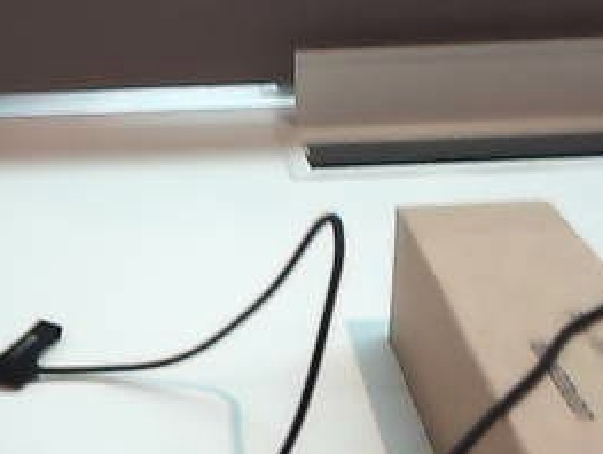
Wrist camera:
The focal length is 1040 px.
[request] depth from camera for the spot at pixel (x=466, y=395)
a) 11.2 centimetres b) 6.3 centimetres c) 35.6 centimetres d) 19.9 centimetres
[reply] c
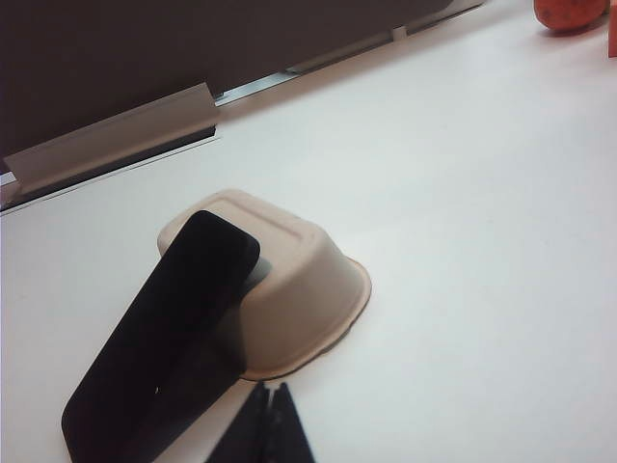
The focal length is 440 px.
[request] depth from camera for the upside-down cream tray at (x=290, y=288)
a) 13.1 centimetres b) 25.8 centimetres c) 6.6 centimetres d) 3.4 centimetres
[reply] b
